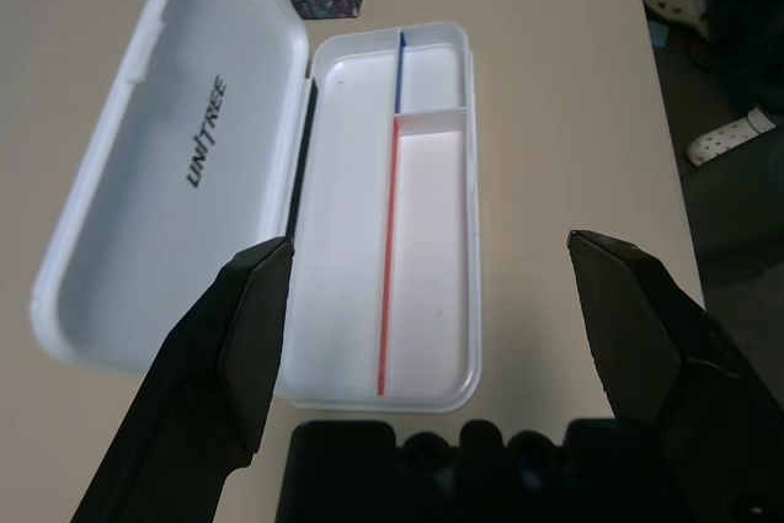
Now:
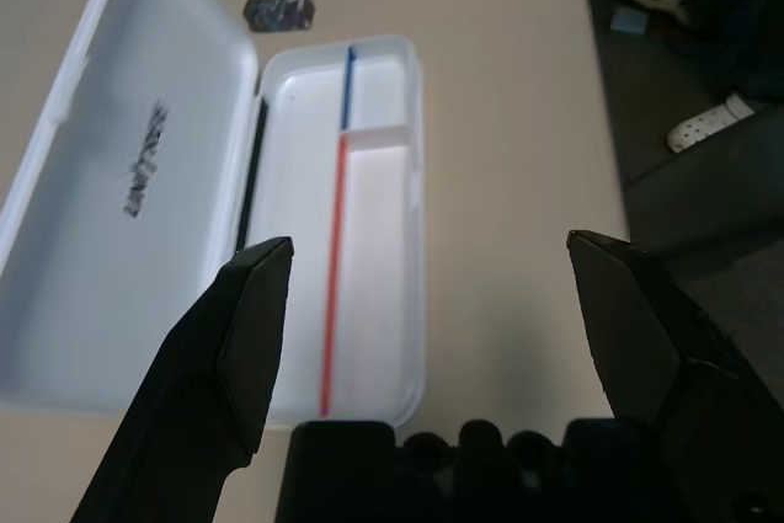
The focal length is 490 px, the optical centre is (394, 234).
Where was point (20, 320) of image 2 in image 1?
[92, 280]
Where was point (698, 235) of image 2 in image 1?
[737, 240]
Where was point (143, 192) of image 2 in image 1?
[203, 163]
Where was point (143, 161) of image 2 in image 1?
[203, 133]
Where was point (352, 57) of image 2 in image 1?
[403, 43]
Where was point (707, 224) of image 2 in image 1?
[746, 229]
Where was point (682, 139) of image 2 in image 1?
[702, 152]
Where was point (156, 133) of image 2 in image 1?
[216, 107]
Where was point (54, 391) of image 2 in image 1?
[120, 356]
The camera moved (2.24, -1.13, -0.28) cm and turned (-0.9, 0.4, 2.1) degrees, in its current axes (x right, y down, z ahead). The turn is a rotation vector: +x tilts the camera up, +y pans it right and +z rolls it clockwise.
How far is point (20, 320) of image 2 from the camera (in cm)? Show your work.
In image 1: (92, 280)
Lens distortion: small
With the camera's turn undone = (92, 280) rotated by (0.9, -0.4, -2.1) degrees = (89, 284)
Disparity in x = 89 - 20 = 69 px
Pixels from centre = 89 - 394 = -305 px
Depth = (focal length × move right - pixels from centre × move ahead) / disparity = (490 × 2.24 - (-305) × (-0.28)) / 69 = (1097.6 - 85.4) / 69 = 1012.2 / 69 = 14.7 cm
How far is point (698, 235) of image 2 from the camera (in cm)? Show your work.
In image 1: (737, 240)
Lens distortion: small
With the camera's turn undone = (737, 240) rotated by (0.9, -0.4, -2.1) degrees = (732, 220)
Disparity in x = 732 - 698 = 34 px
Pixels from centre = 732 - 394 = 338 px
Depth = (focal length × move right - pixels from centre × move ahead) / disparity = (490 × 2.24 - 338 × (-0.28)) / 34 = (1097.6 - (-94.64)) / 34 = 1192.24 / 34 = 35.1 cm
